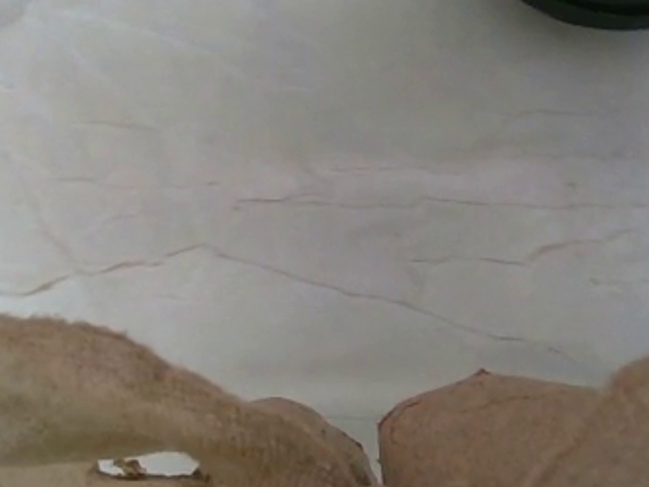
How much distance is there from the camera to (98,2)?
9.12 inches

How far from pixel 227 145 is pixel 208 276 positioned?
38 mm

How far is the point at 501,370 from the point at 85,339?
15.6cm

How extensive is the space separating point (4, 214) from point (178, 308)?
58mm

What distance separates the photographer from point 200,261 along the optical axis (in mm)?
216

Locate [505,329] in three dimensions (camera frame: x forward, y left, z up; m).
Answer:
(0.204, -0.049, -0.023)

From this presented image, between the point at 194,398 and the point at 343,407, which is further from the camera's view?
the point at 343,407

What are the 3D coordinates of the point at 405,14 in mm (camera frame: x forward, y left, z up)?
(221, -23, 66)

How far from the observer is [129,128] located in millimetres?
224

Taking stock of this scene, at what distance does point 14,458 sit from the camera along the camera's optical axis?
78mm

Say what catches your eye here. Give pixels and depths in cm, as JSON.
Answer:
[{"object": "carrier", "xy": [47, 374], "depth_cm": 6.2}, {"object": "table", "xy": [341, 178], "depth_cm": 21.5}]

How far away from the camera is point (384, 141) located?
21.5 cm

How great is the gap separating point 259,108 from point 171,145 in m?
0.027

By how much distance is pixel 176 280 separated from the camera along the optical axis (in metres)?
0.215

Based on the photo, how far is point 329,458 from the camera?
0.062 metres

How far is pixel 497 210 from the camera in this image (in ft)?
0.685

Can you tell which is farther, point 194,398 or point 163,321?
point 163,321
